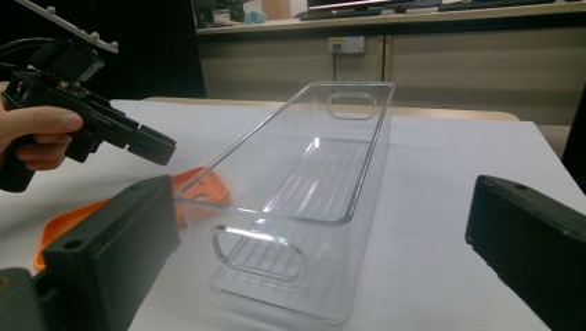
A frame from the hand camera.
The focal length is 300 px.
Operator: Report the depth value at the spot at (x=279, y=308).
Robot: I'd estimate 181 millimetres.
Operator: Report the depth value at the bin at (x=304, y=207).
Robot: I'd estimate 268 millimetres.
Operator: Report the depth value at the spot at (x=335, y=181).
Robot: I'd estimate 302 millimetres.
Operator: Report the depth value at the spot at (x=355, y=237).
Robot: I'd estimate 161 millimetres.
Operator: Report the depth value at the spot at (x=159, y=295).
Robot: I'd estimate 198 millimetres.
